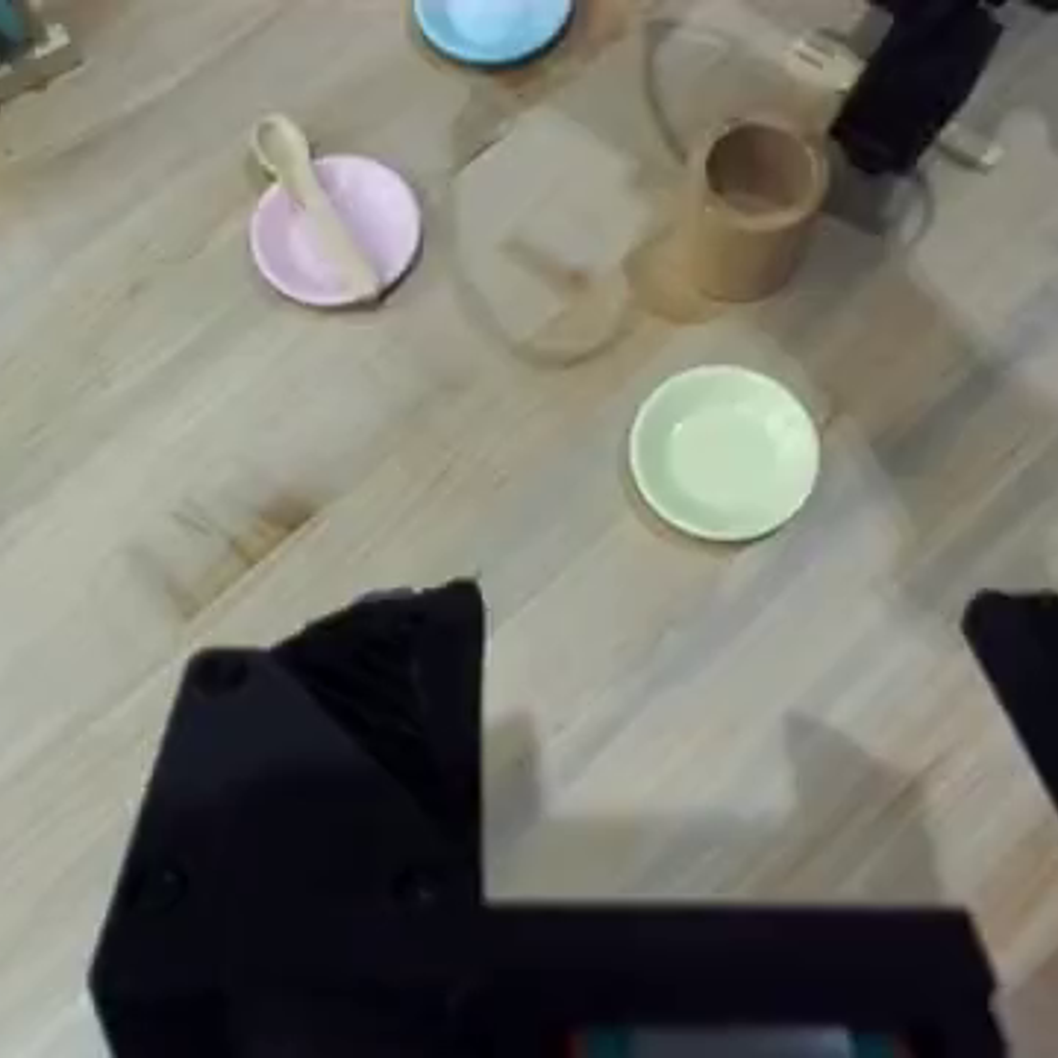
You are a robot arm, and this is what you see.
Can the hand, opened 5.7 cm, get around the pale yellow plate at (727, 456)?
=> no
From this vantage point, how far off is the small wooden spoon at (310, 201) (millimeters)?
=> Its depth is about 503 mm.
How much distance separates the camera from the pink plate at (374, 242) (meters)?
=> I'd say 0.50 m.
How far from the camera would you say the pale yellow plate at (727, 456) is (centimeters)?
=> 46 cm from the camera.
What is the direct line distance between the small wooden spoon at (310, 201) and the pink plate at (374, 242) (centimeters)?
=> It comes to 4 cm.
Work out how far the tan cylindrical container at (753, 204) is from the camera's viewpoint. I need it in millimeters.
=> Looks like 478 mm.
